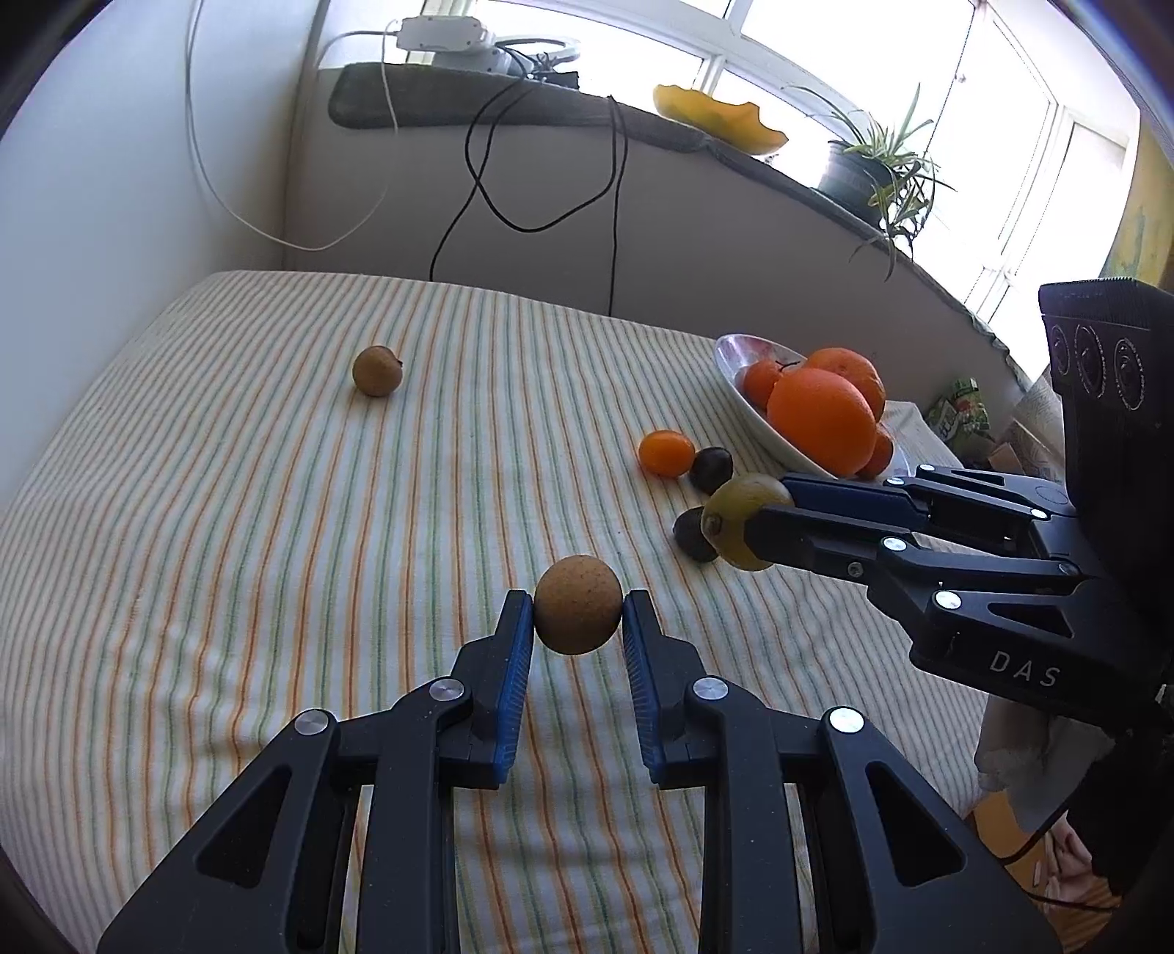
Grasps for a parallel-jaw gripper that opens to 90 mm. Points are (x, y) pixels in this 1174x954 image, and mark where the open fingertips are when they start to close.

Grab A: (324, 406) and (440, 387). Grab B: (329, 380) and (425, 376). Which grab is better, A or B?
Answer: B

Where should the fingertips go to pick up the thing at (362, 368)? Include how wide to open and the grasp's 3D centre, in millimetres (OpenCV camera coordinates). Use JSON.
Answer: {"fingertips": [[330, 368], [427, 393]], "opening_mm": 58, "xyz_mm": [-104, -56, 212]}

